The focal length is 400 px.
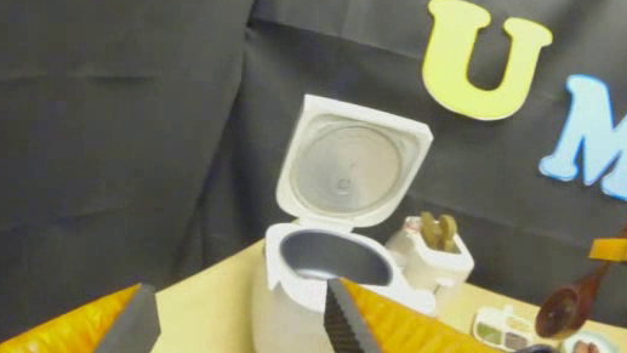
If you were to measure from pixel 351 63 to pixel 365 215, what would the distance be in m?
0.56

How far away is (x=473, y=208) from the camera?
1.07 metres

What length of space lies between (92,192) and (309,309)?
0.67 meters

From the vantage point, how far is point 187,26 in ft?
2.96

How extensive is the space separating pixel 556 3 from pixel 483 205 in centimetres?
69.5

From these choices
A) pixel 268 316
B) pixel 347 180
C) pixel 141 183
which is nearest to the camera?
pixel 268 316

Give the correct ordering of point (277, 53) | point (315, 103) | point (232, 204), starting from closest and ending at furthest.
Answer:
point (315, 103), point (277, 53), point (232, 204)

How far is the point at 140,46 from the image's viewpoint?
79.1 centimetres

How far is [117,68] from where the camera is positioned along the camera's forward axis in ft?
2.49

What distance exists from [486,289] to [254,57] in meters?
1.13

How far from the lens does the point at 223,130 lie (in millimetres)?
1268

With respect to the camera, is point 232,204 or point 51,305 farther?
point 232,204

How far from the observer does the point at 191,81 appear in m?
1.01

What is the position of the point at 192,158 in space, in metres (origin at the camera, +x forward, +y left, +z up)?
(1.157, 0.376, 0.059)

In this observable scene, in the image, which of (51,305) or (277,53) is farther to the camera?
(277,53)

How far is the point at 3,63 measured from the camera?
49.7 cm

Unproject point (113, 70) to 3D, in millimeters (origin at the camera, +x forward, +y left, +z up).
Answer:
(750, 448, 261)

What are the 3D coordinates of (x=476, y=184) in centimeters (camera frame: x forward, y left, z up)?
(105.3, -47.2, -4.3)

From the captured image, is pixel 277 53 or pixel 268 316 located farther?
pixel 277 53

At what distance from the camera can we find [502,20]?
0.93m

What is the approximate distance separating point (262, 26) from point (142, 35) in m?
0.48

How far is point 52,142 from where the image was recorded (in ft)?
2.23

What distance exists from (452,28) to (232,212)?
96.9cm
